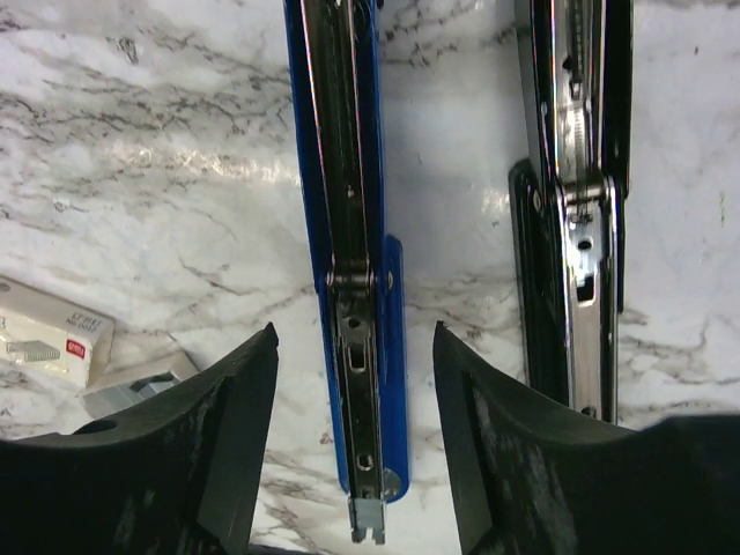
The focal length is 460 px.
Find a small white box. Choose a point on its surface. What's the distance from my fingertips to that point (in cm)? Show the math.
Where the fingertips would meet: pixel (354, 340), depth ≈ 14.9 cm
Small white box: pixel (52, 335), depth ≈ 18.7 cm
Forward = object depth - fingertip depth = 18.7 - 14.9 = 3.8 cm
Right of the fingertips ≈ -12.8 cm
Down from the fingertips ≈ 0.4 cm
Distance = sqrt(forward^2 + right^2 + down^2) = sqrt(3.8^2 + (-12.8)^2 + 0.4^2) = 13.4 cm
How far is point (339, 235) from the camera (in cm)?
14.0
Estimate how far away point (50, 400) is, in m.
0.232
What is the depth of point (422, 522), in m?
0.256
